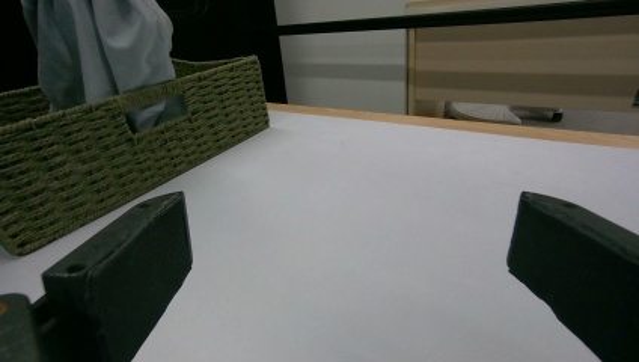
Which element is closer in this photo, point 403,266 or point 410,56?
point 403,266

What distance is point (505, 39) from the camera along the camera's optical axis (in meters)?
1.249

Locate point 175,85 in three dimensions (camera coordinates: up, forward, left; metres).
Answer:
(0.122, 0.415, 0.183)

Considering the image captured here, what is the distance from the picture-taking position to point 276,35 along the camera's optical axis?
4.781ft

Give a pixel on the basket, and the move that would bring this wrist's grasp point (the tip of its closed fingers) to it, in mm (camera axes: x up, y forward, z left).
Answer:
(113, 159), offset (31, 261, 244)

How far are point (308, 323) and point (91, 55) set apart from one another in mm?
372

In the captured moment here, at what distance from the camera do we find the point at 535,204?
84 mm

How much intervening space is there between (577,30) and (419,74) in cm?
58.0

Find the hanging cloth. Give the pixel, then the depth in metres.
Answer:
(97, 46), 0.366 metres

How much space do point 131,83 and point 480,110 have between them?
6.042ft

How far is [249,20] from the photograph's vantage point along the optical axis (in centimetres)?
151.0

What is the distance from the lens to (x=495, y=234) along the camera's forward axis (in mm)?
272

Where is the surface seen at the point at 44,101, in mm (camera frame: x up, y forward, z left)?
(123, 505, 426)

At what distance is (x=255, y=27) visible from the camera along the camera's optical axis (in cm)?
149.9

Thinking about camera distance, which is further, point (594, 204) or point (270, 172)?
point (270, 172)

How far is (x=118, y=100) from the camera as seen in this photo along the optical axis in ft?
1.194

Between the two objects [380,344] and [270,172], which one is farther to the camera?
[270,172]

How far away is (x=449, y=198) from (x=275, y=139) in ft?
0.949

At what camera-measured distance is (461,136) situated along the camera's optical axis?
44.4 cm
